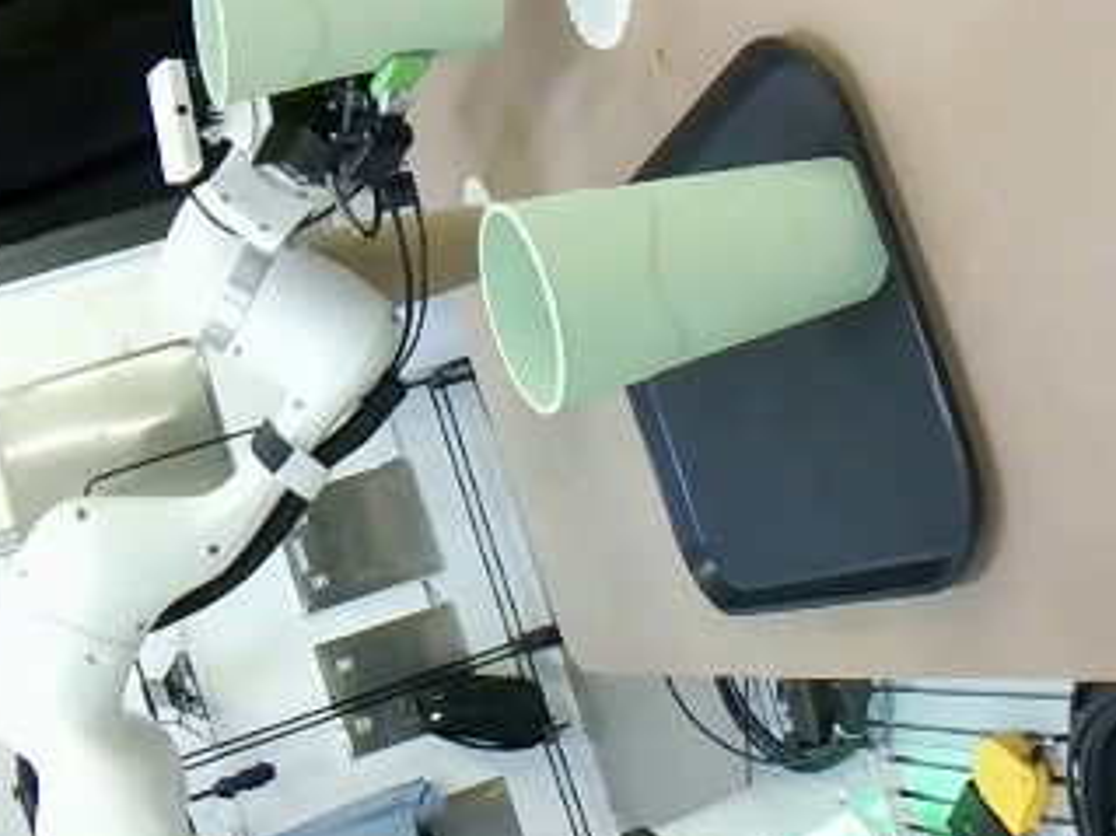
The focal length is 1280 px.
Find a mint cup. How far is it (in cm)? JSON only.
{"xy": [627, 281], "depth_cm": 47.4}
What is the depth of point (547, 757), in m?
4.284
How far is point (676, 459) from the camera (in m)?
0.811
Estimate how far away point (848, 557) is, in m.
0.644
